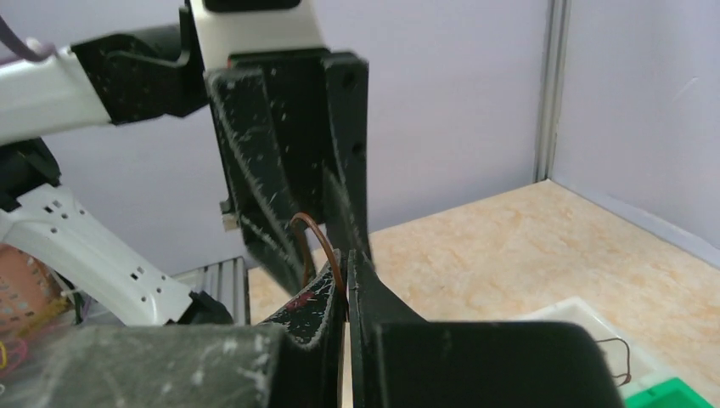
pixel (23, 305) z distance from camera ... 65 cm
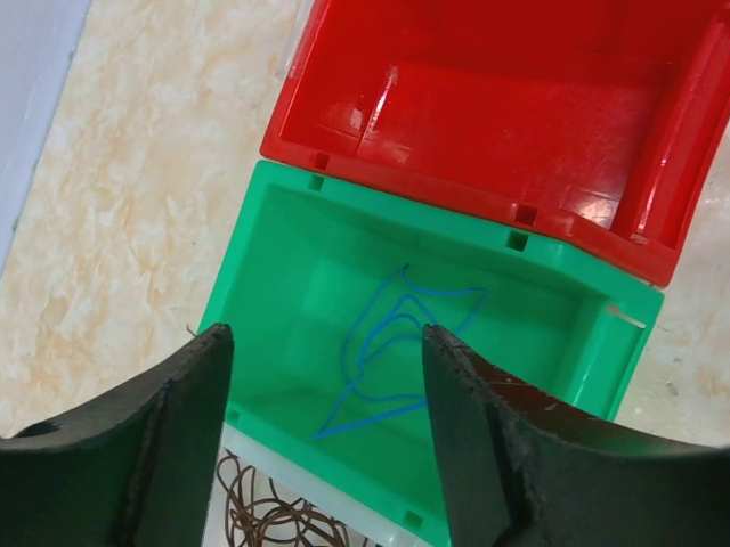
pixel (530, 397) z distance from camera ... 9 cm
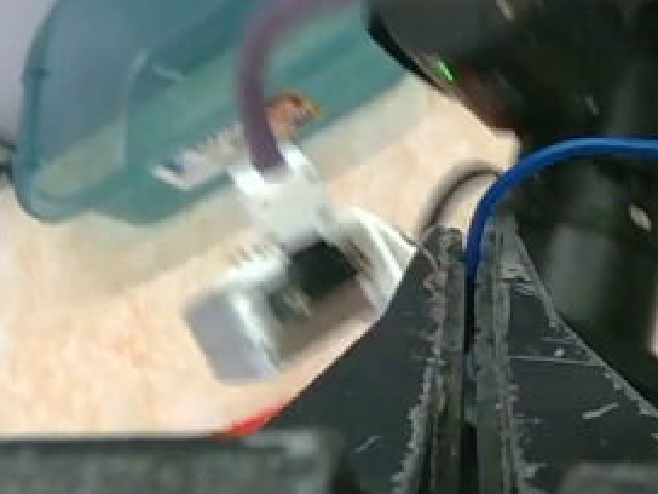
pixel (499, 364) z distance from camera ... 10 cm
